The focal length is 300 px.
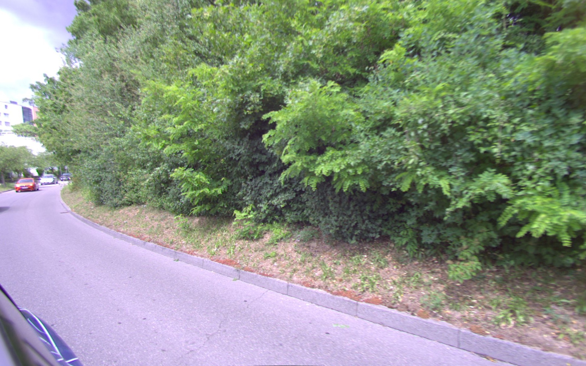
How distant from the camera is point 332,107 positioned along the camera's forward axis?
11.4 feet

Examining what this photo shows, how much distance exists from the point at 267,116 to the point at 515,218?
137 inches

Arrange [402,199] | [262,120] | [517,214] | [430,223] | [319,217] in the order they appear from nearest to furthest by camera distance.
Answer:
[517,214]
[430,223]
[402,199]
[319,217]
[262,120]

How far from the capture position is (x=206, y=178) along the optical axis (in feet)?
18.6

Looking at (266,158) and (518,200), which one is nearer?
(518,200)

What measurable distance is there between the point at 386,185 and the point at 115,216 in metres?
9.21

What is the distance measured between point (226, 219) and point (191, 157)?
4.84 ft

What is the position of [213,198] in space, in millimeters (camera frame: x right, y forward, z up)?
(-1562, 6368, -341)

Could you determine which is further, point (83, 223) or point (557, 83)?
point (83, 223)

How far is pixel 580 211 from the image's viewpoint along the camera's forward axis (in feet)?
7.16

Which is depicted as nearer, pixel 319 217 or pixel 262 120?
pixel 319 217

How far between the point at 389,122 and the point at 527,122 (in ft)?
4.30

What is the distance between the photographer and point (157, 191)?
8824 millimetres

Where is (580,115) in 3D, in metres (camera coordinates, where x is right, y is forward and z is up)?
(2.33, 2.42, 0.51)

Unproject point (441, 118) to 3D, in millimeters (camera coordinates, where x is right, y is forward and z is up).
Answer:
(1383, 2747, 561)

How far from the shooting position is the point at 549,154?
2.69m

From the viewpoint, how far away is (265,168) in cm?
550

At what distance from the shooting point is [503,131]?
2973 mm

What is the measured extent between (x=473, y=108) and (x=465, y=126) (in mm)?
227

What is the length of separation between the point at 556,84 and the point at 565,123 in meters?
0.53

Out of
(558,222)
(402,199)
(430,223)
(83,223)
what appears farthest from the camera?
(83,223)

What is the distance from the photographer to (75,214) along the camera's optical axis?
42.7ft

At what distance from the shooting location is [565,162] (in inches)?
96.7
